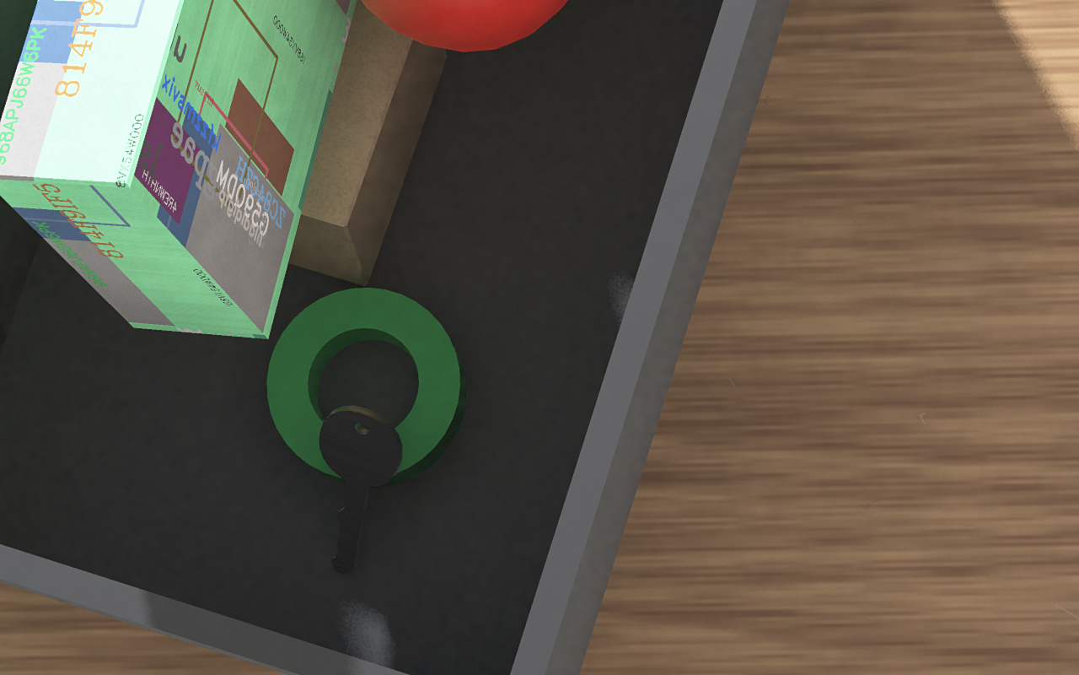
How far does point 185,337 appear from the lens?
805 millimetres

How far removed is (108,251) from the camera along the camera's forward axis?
0.666 m

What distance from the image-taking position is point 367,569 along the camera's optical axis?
2.589 feet

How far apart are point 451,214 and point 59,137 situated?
19.0cm

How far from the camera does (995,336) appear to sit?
0.792 meters

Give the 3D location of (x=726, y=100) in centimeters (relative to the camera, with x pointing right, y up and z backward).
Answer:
(4.7, 6.0, -69.0)

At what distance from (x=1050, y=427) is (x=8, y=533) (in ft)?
0.999

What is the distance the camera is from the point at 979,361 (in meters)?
0.791

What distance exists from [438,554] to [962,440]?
155mm

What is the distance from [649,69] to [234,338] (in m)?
0.146

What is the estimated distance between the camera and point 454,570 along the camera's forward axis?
0.787 metres

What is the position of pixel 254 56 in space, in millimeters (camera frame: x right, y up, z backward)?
(-71, 70, -681)

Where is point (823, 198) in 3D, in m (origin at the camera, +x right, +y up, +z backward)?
(0.083, 0.041, -0.803)

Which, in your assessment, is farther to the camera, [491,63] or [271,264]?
[491,63]

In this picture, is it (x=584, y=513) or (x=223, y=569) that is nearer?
(x=584, y=513)

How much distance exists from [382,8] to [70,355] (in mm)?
170

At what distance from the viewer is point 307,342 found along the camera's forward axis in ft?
2.569

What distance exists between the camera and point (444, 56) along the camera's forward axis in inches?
31.89

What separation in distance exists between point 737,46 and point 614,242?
0.125m

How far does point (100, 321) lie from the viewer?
808mm
